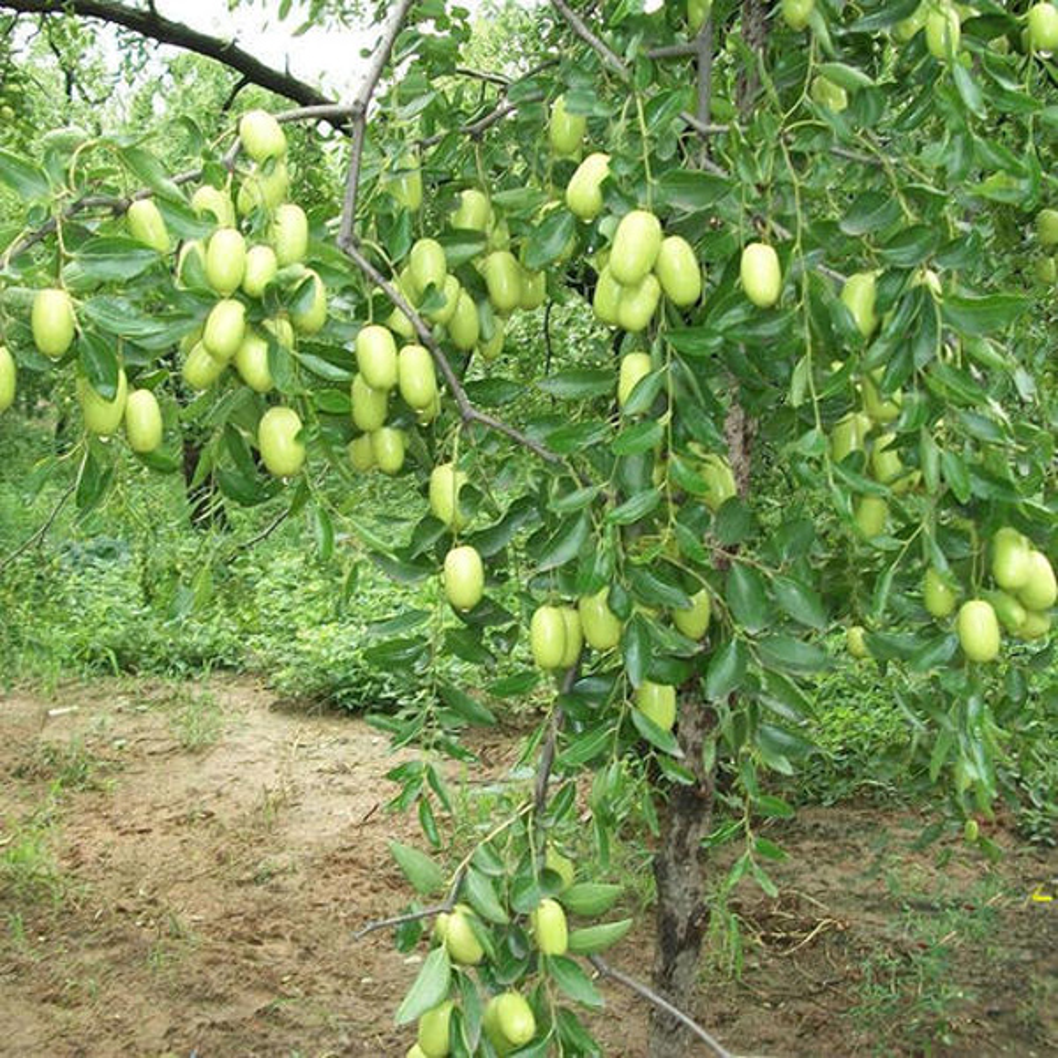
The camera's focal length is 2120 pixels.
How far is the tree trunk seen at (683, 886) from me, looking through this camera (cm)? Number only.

172.7

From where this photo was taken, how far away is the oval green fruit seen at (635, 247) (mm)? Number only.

1165

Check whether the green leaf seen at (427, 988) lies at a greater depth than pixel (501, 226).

no

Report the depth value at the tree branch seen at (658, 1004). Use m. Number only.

1.253

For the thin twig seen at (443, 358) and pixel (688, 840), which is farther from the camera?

pixel (688, 840)

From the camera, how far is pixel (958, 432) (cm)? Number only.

117.8

